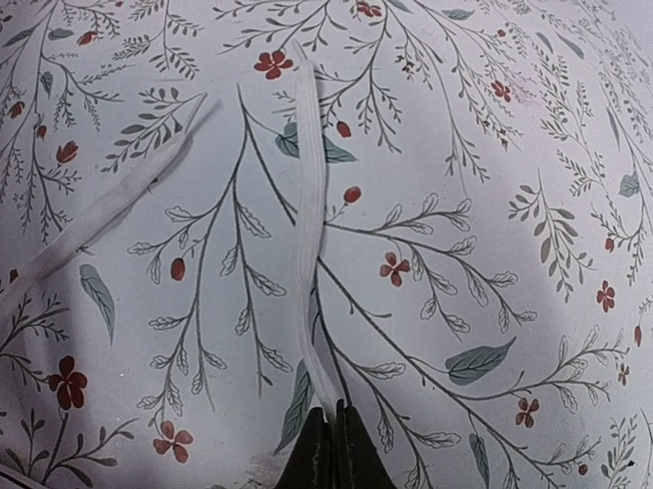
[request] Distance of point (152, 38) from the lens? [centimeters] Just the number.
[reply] 14.6
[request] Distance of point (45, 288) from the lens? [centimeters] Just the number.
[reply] 10.5
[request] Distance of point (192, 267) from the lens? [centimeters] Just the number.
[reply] 11.8
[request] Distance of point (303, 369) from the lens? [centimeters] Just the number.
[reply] 11.4
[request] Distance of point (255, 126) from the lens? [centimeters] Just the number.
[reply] 13.8
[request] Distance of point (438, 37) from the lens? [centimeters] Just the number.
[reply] 17.4
